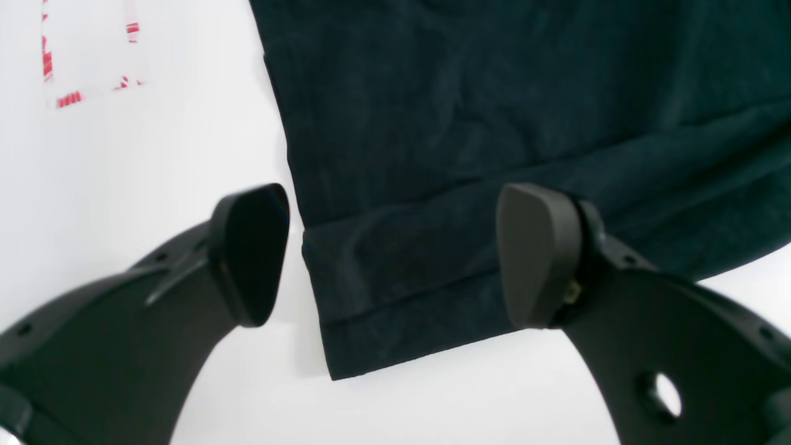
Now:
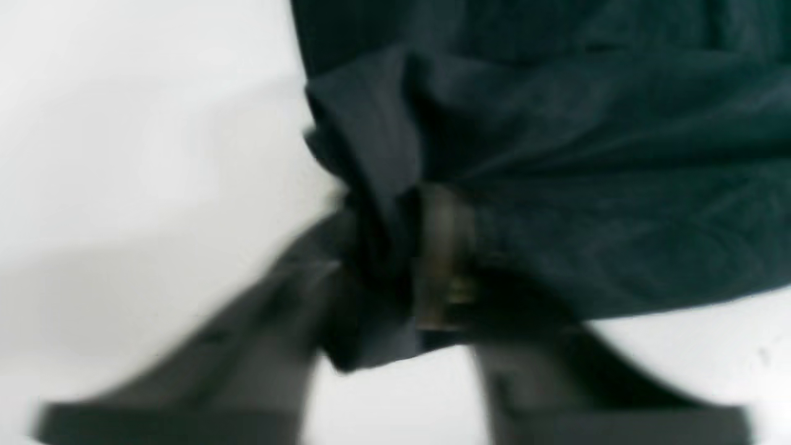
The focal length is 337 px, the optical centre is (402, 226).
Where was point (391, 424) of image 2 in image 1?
[408, 422]
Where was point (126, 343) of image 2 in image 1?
[262, 387]
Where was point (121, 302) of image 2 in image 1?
[258, 365]
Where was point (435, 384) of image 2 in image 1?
[429, 393]
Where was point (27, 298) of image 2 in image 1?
[215, 368]
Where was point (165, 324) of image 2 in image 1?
[280, 374]
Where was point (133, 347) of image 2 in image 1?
[265, 389]
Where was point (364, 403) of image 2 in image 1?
[390, 410]
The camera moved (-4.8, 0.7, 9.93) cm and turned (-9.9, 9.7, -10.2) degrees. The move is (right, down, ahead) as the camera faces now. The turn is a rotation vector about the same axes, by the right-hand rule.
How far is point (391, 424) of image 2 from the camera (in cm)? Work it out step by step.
In image 1: (408, 422)
Lens distortion: small
Without the rotation = (408, 422) rotated by (9.9, -9.7, 10.2) degrees = (325, 347)
Disparity in y = 347 − 424 = -77 px
Pixels from centre = 347 − 226 = 121 px
Depth = (focal length × move down − pixels from centre × move ahead) / disparity = (337 × 0.7 − 121 × 9.93) / (-77) = (235.9 − 1201.53) / (-77) = -965.63 / (-77) = 12.5 cm
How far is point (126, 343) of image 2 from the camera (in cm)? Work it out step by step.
In image 1: (262, 387)
Lens distortion: small
Without the rotation = (262, 387) rotated by (9.9, -9.7, 10.2) degrees = (178, 299)
Disparity in x = 178 − 126 = 52 px
Pixels from centre = 178 − 402 = -224 px
Depth = (focal length × move right − pixels from centre × move ahead) / disparity = (337 × (-4.8) − (-224) × 9.93) / 52 = (-1617.6 − (-2224.32)) / 52 = 606.72 / 52 = 11.7 cm
